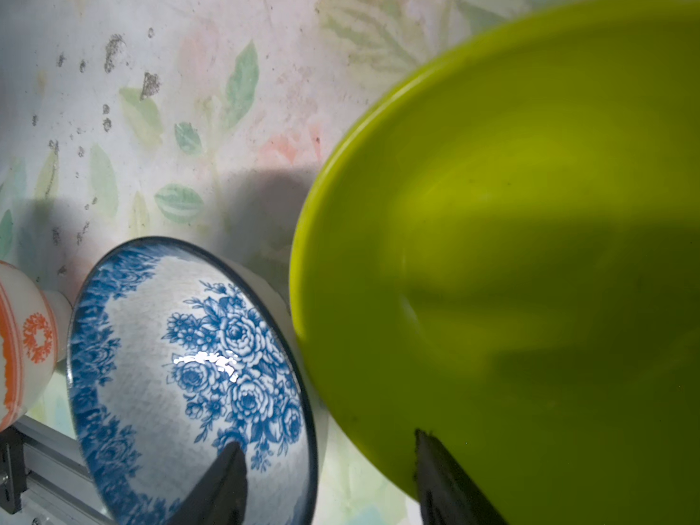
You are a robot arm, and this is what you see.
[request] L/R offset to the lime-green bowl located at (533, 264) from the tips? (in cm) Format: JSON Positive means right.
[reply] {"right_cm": 6.8}
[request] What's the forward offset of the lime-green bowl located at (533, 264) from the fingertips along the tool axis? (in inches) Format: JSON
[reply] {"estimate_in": 1.3}
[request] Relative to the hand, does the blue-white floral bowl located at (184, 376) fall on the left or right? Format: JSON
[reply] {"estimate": "left"}
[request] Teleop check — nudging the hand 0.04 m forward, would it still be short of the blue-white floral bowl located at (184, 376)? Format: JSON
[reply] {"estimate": true}
